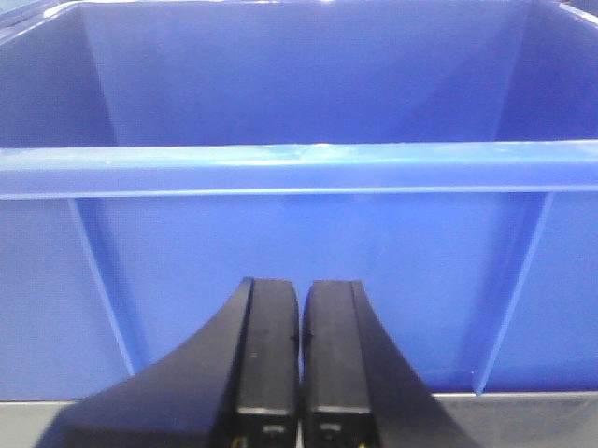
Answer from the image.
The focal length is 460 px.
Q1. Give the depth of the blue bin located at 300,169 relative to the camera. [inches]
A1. about 7.1 inches

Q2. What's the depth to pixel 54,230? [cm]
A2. about 20.7 centimetres

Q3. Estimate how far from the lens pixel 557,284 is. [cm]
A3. about 22.9 centimetres

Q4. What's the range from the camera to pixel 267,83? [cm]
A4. about 48.2 centimetres

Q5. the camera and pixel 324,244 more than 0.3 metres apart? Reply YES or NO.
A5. NO

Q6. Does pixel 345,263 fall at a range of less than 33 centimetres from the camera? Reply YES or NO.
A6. YES

